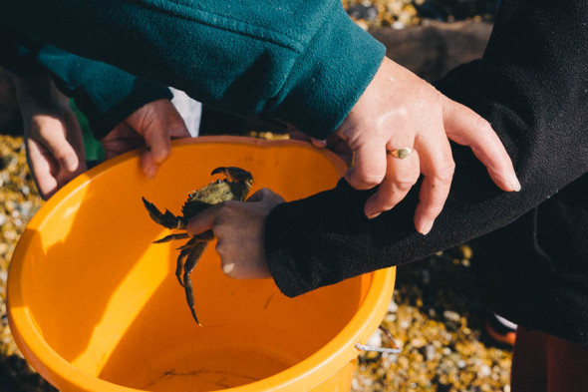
In the real scene, the green crab at (192, 208) and the point at (468, 226) are separated by 8.7 inches, point to point.
Checking the point at (468, 226) against the orange plastic bucket at (140, 295), the farther from the camera turns out to be the orange plastic bucket at (140, 295).
From where the picture was taken, the crab shell at (218, 191) is about 24.3 inches away.
Along the camera's viewing axis, the green crab at (192, 208) is 24.2 inches out.
The straight-line distance between the crab shell at (218, 191) and the orange plastic bucket at (140, 295) is 4.9 inches.
From the viewpoint of this photo, the point at (76, 318) is 23.9 inches away.
Depth-wise, of the point at (263, 37) and the point at (117, 303), the nearer is the point at (263, 37).
